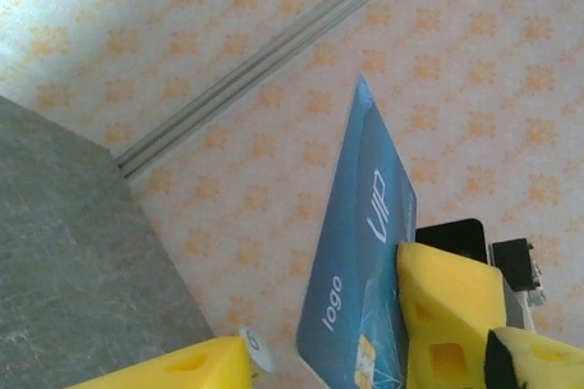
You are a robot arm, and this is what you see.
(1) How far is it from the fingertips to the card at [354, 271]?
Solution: Close to 0.8in.
